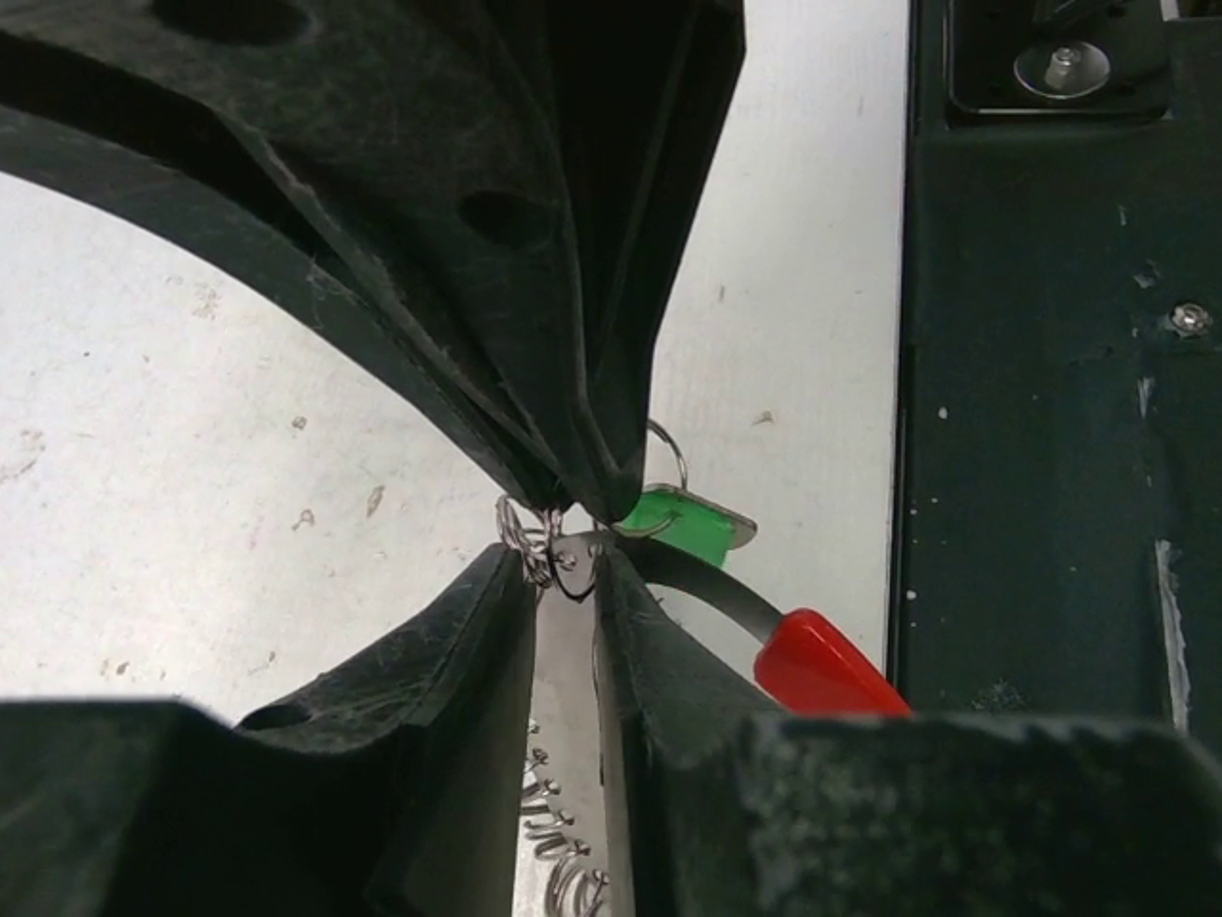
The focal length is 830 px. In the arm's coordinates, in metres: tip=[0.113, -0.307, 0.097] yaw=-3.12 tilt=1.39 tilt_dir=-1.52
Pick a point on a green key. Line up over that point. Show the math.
Green key: pixel (688, 524)
Where the gripper would land: (557, 562)
Offset right in the picture ≈ 0.024 m
Offset up in the picture ≈ 0.007 m
Picture right, in the arm's axes = (cos(yaw), sin(yaw)) = (cos(-3.12), sin(-3.12)) = (-1.000, -0.022)
Picture up, in the arm's axes = (-sin(yaw), cos(yaw)) = (0.022, -1.000)
Move = offset right × picture right + offset up × picture up = 0.024 × (-1.000, -0.022) + 0.007 × (0.022, -1.000) = (-0.024, -0.008) m
Goal = tip + move = (0.113, -0.307) + (-0.024, -0.008) = (0.089, -0.315) m
Length of the move = √((-0.024)² + (-0.008)²) = 0.025 m
Already lined up (within 0.02 m)? 0.025 ≥ 0.02, so no
